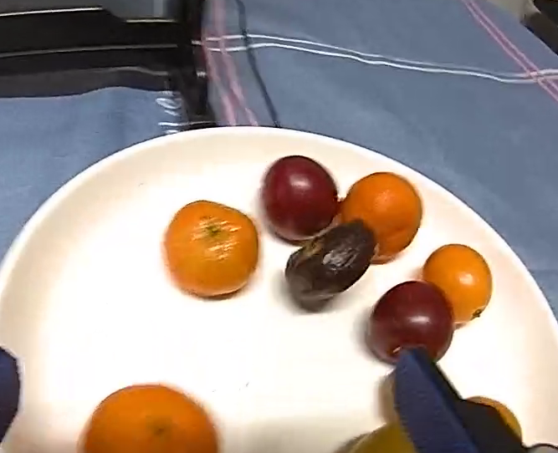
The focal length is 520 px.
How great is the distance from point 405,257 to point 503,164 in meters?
0.160

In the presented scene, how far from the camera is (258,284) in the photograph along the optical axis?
24.0 cm

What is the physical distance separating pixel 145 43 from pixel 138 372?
20.7 centimetres

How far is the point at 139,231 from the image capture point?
0.766 ft

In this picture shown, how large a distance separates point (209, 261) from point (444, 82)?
321 millimetres

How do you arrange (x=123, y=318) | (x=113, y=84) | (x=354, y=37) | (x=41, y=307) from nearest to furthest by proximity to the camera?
(x=41, y=307) → (x=123, y=318) → (x=113, y=84) → (x=354, y=37)

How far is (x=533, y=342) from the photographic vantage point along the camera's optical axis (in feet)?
0.756

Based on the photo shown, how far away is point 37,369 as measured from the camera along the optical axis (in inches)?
6.78

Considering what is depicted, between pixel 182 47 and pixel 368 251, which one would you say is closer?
pixel 368 251

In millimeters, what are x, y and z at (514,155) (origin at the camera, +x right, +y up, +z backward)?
(191, 55, -379)

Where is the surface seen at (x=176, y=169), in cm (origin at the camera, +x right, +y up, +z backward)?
(-5.0, 2.9, -25.1)

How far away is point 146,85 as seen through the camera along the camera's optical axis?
0.336m

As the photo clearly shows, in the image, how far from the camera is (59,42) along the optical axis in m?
0.282

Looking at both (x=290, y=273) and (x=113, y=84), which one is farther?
(x=113, y=84)

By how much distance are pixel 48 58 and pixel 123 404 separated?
0.232 metres

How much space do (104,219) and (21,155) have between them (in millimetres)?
94

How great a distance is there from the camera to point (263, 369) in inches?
8.31

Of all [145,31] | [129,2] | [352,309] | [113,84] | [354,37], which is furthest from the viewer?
[354,37]

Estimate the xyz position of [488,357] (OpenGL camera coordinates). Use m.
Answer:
(0.107, -0.065, -0.239)

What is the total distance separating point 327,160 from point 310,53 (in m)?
0.171

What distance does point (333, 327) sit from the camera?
0.234 m

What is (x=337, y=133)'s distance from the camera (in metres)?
0.347

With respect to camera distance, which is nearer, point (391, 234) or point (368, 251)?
point (368, 251)
